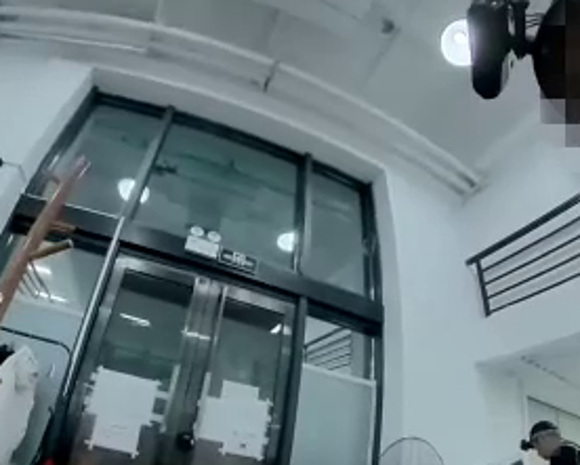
<question>Measure how far the spot at (282, 144) and the spot at (385, 308) are from each other. Give it in meters. Just the number.</question>
<answer>2.14</answer>
<question>Pick the farther one: the spot at (385, 308) or the spot at (282, 144).</question>
<answer>spot at (282, 144)</answer>
<question>Could you estimate how far the spot at (225, 53) is from the camera, in meters? Just the number.</question>
<answer>3.31</answer>
<question>Find the distance between the spot at (164, 196) and the camera. Give it in meters. Just the number.</question>
<answer>2.85</answer>
